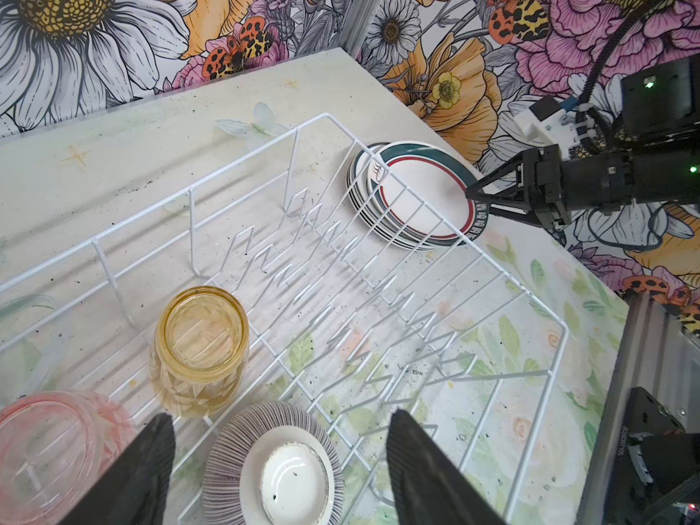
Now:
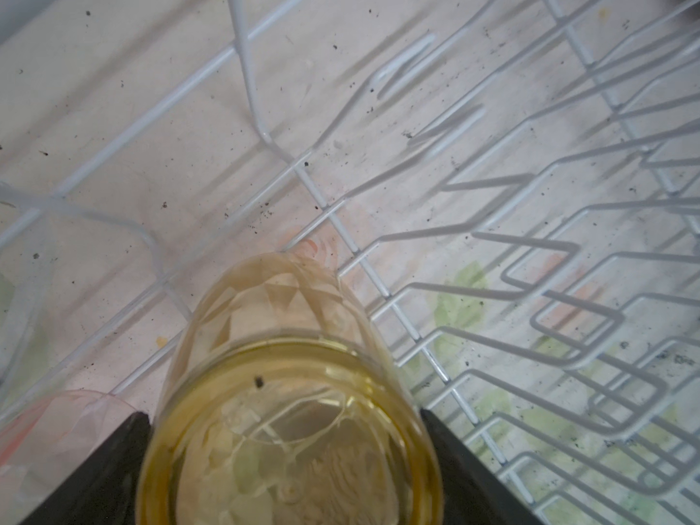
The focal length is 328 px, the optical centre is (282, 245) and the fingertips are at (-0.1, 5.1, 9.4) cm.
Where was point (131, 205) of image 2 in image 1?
[123, 305]
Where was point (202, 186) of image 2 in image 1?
[163, 296]
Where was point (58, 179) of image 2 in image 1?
[81, 293]
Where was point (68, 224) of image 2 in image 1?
[83, 316]
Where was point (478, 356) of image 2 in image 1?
[316, 377]
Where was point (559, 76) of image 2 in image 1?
[325, 249]
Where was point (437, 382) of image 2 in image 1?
[298, 394]
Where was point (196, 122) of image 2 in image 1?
[162, 267]
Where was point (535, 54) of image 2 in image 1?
[312, 242]
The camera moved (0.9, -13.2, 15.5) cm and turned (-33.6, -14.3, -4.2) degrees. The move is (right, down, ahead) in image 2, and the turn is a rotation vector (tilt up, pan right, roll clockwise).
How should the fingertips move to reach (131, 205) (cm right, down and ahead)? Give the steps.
Match in image 1: (123, 305)
Lens distortion: small, but non-square pixels can throw off triangulation
Estimated depth ≈ 17.5 cm
Right of the camera = (x - centre x) × depth / focal length = (131 - 282) × 17.5 / 328 = -8.1 cm
Down from the camera = (y - centre y) × depth / focal length = (205 - 245) × 17.5 / 328 = -2.1 cm
Offset = (right, down, depth) - fingertips = (-8.1, -2.1, 17.5) - (-0.1, 5.1, 9.4) = (-8.0, -7.2, 8.1) cm
Is that point where the fingertips would close? no
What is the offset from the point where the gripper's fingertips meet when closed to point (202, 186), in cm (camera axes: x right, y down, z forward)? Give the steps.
Match in image 1: (163, 296)
Lens distortion: small, but non-square pixels can throw off triangulation
Estimated depth ≈ 17.6 cm
Right of the camera ≈ -4.3 cm
Down from the camera ≈ -3.0 cm
Offset = (right, down, depth) - fingertips = (-4.3, -3.0, 17.6) - (-0.1, 5.1, 9.4) = (-4.2, -8.1, 8.2) cm
Is that point where the fingertips would close? no
